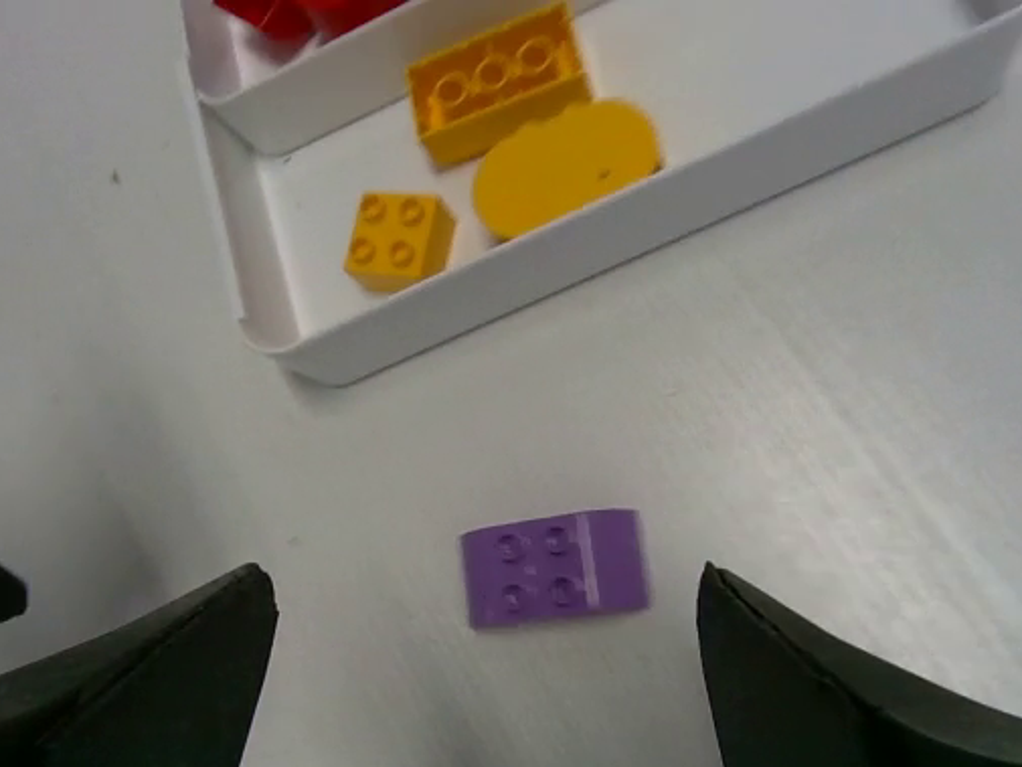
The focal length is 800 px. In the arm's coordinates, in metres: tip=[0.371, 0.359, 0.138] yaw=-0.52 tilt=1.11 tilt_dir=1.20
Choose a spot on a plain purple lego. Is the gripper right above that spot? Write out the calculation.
Plain purple lego: pixel (573, 565)
Going straight down, the gripper lands at: (597, 616)
Error right in the picture ≈ -0.007 m
Error up in the picture ≈ 0.016 m
Picture right, in the arm's axes = (cos(yaw), sin(yaw)) = (cos(-0.52), sin(-0.52)) = (0.868, -0.497)
Picture up, in the arm's axes = (-sin(yaw), cos(yaw)) = (0.497, 0.868)
Move = error right × picture right + error up × picture up = -0.007 × (0.868, -0.497) + 0.016 × (0.497, 0.868) = (0.002, 0.017) m
Target = tip + move = (0.371, 0.359) + (0.002, 0.017) = (0.373, 0.376) m
Distance to move = √(0.002² + 0.017²) = 0.017 m
Lined up (within 0.02 m)? 0.017 < 0.02, so yes
